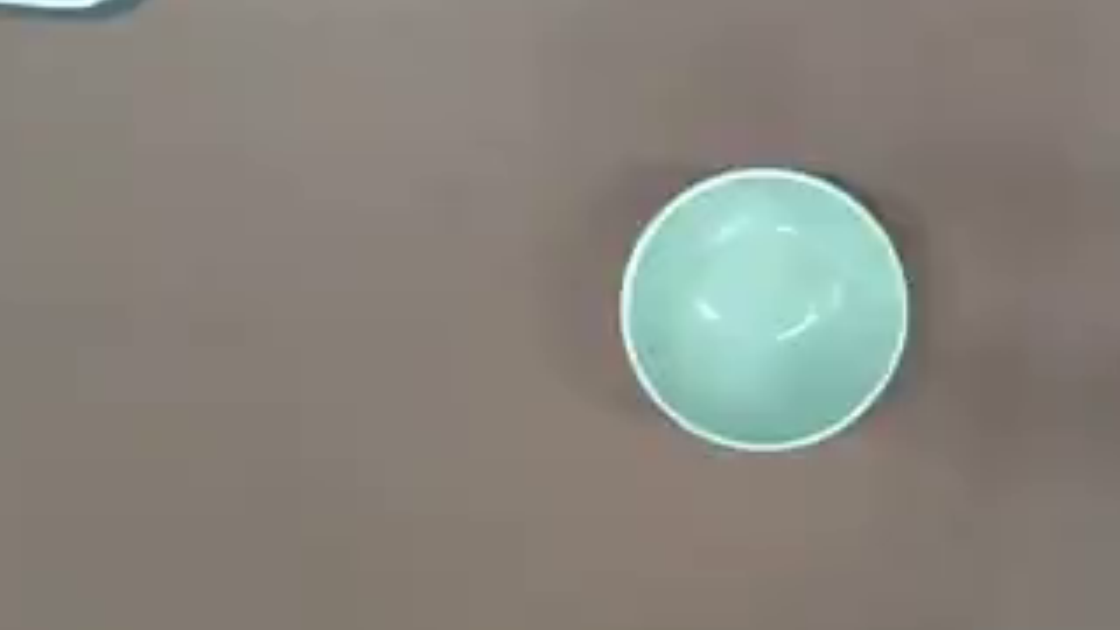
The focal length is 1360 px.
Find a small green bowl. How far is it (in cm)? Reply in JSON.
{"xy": [768, 313], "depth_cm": 60.8}
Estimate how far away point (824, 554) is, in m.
0.64
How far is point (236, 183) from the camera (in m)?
0.61
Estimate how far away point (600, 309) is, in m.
0.62
